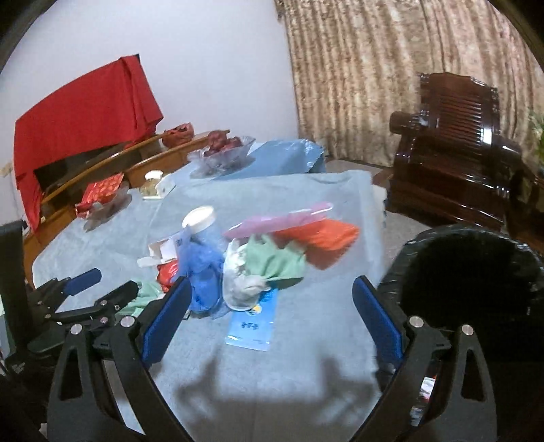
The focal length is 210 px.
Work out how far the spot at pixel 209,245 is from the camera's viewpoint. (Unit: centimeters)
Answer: From where the picture was taken, the spot at pixel 209,245 is about 26.9 centimeters away.
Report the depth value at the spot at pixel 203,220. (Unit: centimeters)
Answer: The estimated depth of the spot at pixel 203,220 from the camera is 26.6 centimeters.
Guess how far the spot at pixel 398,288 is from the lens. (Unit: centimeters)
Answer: From the viewpoint of this photo, the spot at pixel 398,288 is 17.8 centimeters away.
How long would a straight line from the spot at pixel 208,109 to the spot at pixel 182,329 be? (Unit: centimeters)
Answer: The spot at pixel 208,109 and the spot at pixel 182,329 are 190.1 centimeters apart.
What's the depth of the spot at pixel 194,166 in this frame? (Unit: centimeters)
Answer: From where the picture was taken, the spot at pixel 194,166 is about 89.7 centimeters away.
